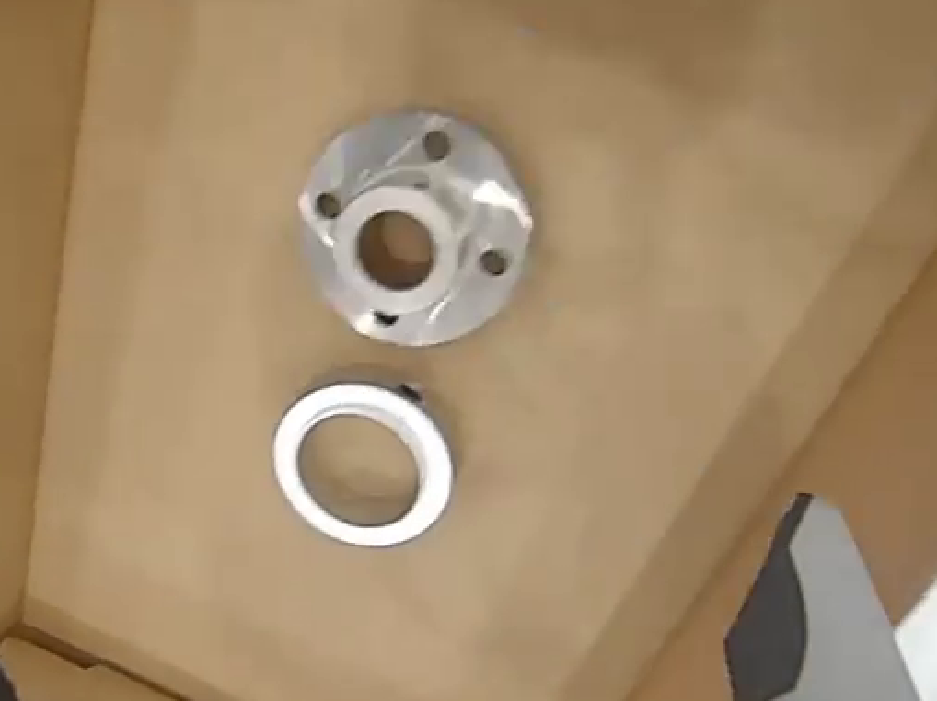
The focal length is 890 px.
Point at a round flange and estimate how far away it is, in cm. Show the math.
Location: (415, 223)
Opposite edges: (362, 122), (467, 331)
Span in the image = √((467 − 362)² + (331 − 122)²) = 234 px
Actual span ≈ 5.5 cm
Depth = focal length × actual span ÷ span in the image = 890 × 5.5 ÷ 234 = 20.9 cm
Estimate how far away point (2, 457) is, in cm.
27.5
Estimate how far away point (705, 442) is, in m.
0.219
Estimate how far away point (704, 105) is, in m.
0.183
